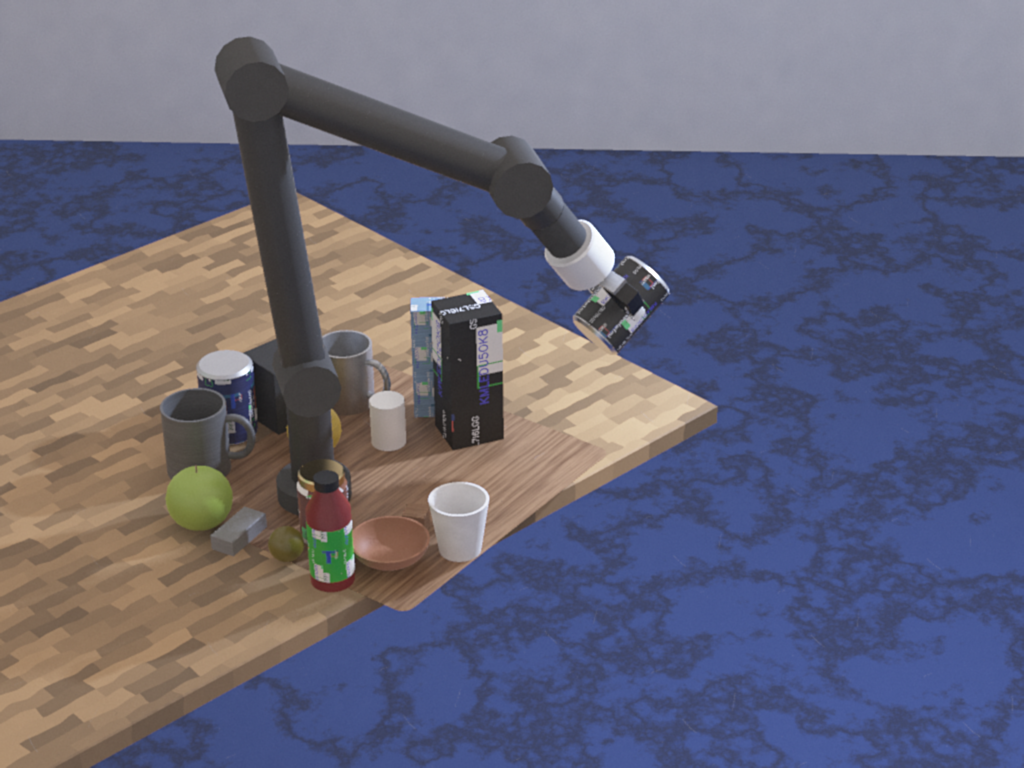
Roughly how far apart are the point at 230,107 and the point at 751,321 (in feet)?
8.99

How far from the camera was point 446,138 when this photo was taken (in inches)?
98.34

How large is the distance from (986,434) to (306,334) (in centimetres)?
235.0

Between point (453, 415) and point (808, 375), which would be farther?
point (808, 375)

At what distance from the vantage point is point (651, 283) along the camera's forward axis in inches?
106.66

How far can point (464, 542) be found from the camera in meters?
2.62

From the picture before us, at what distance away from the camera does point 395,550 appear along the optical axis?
265.4 cm

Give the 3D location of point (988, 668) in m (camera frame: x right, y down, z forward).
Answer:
(0.867, 0.517, 3.907)

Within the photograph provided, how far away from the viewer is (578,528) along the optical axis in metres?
4.30

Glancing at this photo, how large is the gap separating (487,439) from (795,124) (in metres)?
3.09

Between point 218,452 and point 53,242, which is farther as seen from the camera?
point 53,242

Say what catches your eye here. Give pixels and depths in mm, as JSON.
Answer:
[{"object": "can", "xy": [232, 387], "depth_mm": 2821}, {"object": "box", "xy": [468, 369], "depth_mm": 2799}]

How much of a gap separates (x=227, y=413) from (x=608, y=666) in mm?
1307

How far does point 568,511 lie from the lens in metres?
4.35

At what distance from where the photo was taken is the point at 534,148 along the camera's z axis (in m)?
5.84

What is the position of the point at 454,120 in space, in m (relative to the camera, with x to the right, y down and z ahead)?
(-0.155, -0.712, 5.809)

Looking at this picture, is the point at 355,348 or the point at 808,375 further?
the point at 808,375

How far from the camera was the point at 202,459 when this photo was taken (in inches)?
109.00
